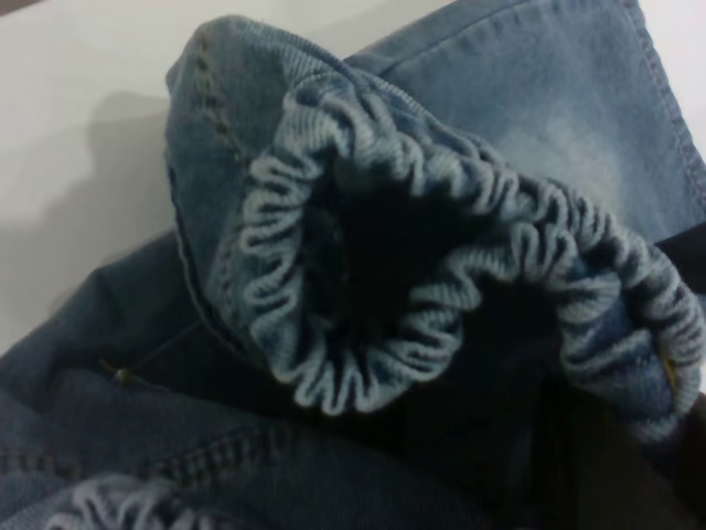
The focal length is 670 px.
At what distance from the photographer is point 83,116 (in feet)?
0.86

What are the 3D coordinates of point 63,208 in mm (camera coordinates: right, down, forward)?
(-111, -25, 256)

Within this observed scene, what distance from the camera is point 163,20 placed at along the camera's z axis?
285 millimetres

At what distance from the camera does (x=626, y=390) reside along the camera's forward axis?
4.15 inches

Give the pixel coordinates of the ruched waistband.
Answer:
[442,233]

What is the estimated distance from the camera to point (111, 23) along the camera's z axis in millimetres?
274

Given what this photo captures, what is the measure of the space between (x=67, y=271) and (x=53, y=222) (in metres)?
0.02

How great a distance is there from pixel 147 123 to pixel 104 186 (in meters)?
0.03

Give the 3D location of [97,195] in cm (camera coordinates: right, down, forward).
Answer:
(-10.1, -3.0, 26.2)

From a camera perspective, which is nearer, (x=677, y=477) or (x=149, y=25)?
(x=677, y=477)

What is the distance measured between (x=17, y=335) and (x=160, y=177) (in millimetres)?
80

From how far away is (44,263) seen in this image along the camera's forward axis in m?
0.25

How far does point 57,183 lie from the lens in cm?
25.6

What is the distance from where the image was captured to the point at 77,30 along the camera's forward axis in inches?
10.52

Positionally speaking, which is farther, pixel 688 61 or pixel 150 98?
pixel 688 61

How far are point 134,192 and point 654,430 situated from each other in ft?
0.72

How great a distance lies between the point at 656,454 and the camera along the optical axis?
0.10 meters
